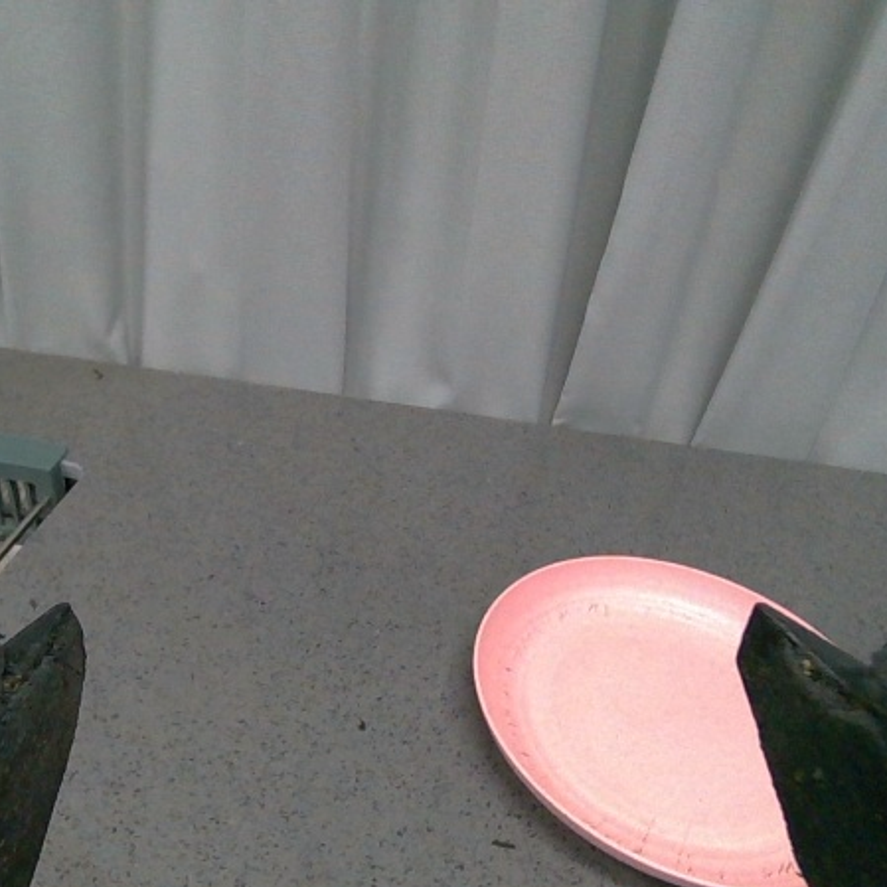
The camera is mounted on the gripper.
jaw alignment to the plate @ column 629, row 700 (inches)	right by 6.4, down by 10.6
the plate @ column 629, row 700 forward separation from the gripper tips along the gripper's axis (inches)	10.0
